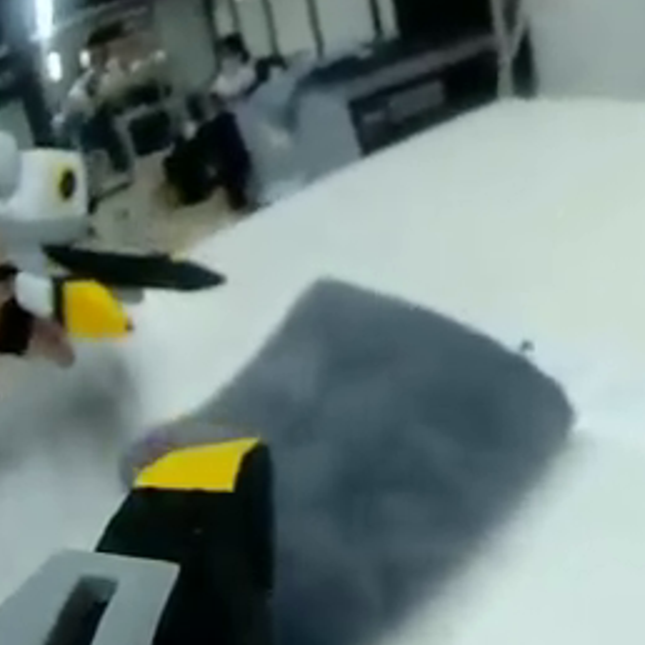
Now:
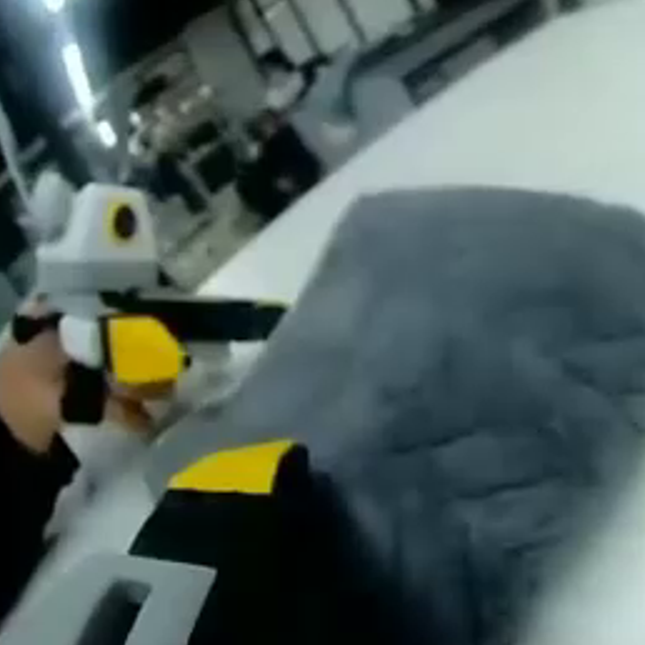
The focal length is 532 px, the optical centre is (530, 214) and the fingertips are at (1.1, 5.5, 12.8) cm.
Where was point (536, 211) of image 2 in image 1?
[458, 338]
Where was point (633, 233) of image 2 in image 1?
[524, 376]
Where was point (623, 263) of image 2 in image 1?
[512, 395]
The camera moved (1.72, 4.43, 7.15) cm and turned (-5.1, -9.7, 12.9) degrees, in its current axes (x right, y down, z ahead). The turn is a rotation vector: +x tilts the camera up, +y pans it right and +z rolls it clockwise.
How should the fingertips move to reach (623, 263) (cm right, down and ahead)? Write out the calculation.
Match in image 1: (512, 395)
Lens distortion: too large to triangulate
Depth by eye ≈ 18.0 cm
Right of the camera = (x - centre x) · depth / focal length = (623 - 530) · 18.0 / 532 = 3.1 cm
Down from the camera = (y - centre y) · depth / focal length = (263 - 214) · 18.0 / 532 = 1.7 cm
Offset = (right, down, depth) - fingertips = (3.1, 1.7, 18.0) - (1.1, 5.5, 12.8) = (2.0, -3.8, 5.2) cm
Between the fingers? no
